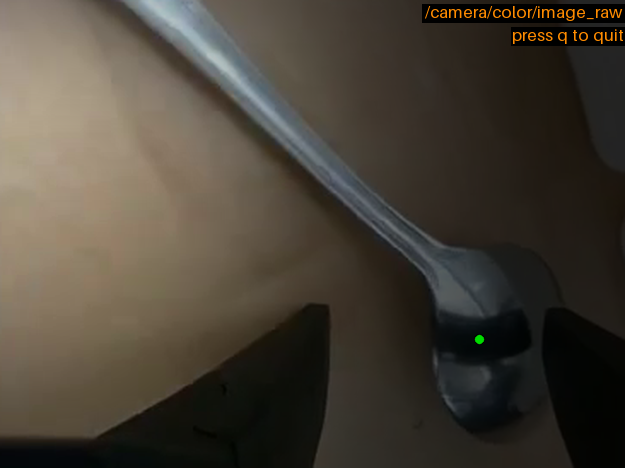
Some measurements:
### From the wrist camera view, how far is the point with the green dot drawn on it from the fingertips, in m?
about 0.013m

